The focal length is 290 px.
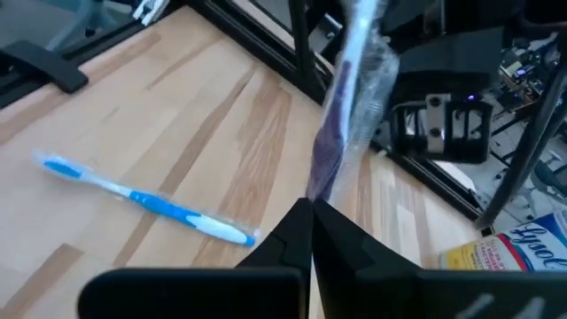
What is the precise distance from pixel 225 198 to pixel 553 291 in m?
0.276

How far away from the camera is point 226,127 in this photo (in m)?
0.351

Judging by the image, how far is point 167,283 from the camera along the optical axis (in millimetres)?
36

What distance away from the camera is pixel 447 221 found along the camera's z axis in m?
0.555

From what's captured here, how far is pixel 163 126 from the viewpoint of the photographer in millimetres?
299

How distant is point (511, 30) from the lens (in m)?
0.152

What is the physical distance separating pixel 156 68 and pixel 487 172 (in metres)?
4.614

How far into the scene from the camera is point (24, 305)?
0.562 feet

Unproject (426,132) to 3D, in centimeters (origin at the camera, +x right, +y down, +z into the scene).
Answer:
(9.2, -1.8, 18.6)

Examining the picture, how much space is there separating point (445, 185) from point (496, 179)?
4273 millimetres

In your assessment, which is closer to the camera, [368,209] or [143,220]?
[143,220]

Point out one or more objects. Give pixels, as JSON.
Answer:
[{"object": "clear wrapper", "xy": [347, 89]}]

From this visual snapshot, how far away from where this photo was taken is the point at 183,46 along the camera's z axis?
388mm

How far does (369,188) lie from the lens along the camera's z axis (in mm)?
460

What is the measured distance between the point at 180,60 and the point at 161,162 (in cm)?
16.1

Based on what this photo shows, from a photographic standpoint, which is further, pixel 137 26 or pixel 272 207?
pixel 137 26

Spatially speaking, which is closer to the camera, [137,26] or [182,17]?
[137,26]

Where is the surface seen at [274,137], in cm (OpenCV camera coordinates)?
(-1.3, -3.0, 39.1)
